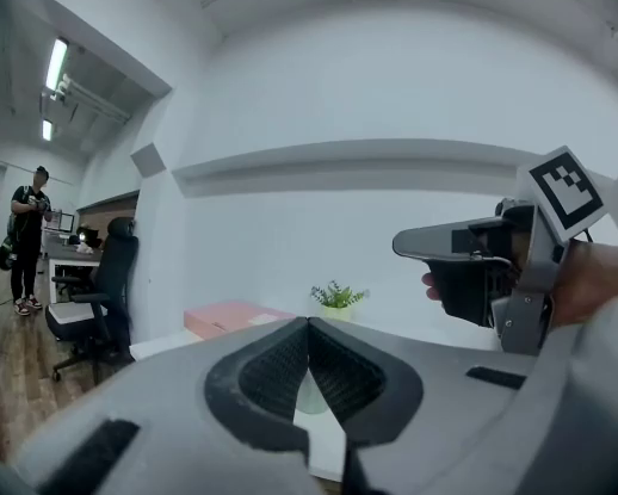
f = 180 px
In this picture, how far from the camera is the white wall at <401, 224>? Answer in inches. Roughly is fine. about 27in
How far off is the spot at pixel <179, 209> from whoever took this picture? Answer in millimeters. about 1045mm
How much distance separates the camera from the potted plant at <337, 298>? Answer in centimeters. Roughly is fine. about 69cm
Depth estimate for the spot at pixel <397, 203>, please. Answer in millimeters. about 701mm
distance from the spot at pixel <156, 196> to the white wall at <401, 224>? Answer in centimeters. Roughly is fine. about 142cm
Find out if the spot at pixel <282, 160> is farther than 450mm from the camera yes
